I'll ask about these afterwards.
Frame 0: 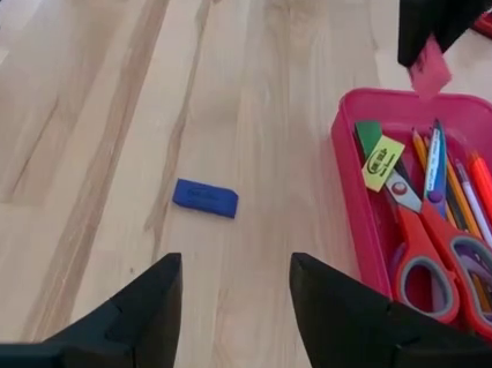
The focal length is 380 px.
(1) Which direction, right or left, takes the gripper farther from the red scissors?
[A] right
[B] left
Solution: [B]
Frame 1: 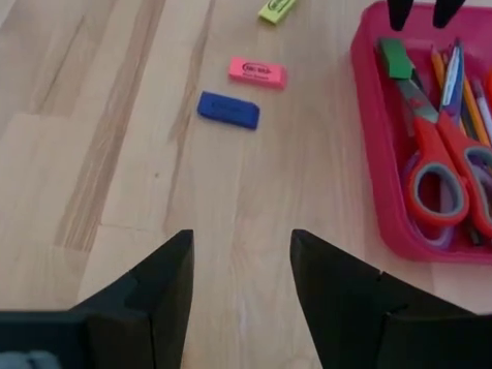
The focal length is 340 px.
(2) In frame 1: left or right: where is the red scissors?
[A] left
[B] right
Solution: [B]
